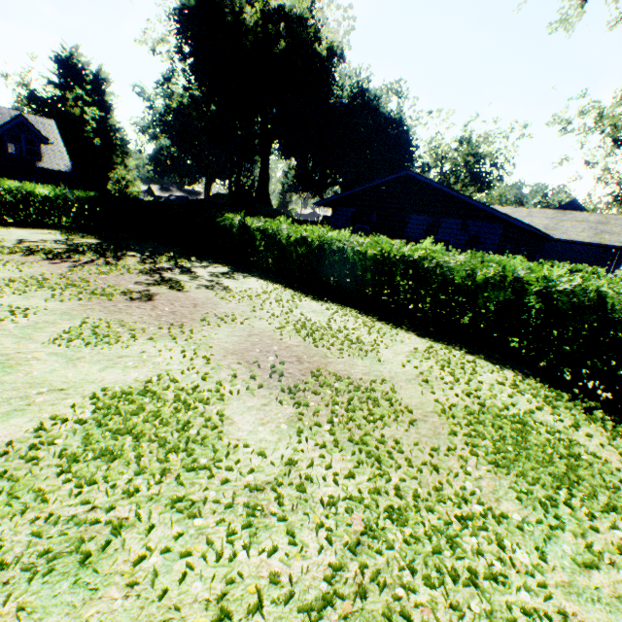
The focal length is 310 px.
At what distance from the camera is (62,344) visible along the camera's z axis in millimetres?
5844

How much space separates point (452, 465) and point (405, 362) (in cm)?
302

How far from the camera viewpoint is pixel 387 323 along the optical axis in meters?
9.25

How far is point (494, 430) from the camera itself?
4.73 meters

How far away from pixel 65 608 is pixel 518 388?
7.33 m

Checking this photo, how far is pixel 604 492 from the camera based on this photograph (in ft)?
12.7

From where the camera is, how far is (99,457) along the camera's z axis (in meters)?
3.42

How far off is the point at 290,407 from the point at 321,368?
131cm

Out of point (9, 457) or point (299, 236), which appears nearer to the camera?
point (9, 457)

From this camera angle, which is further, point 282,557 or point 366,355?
point 366,355

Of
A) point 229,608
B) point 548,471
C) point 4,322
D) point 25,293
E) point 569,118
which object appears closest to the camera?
point 229,608

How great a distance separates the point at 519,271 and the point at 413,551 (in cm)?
814

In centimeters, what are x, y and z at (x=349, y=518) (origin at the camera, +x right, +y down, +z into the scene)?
(38, 203, 304)

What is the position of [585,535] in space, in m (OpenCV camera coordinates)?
(2.84, 2.33, 3.22)

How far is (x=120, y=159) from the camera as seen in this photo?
5875cm

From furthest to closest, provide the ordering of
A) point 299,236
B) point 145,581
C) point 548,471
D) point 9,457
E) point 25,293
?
point 299,236 → point 25,293 → point 548,471 → point 9,457 → point 145,581

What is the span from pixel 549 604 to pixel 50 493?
4.54 m

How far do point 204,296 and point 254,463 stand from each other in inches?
267

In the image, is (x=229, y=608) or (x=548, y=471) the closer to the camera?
(x=229, y=608)

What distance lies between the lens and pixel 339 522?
2994mm

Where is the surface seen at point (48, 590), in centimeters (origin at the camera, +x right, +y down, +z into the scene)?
(-195, 208, 231)

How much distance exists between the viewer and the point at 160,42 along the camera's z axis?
39.3 m

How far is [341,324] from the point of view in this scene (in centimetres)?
870
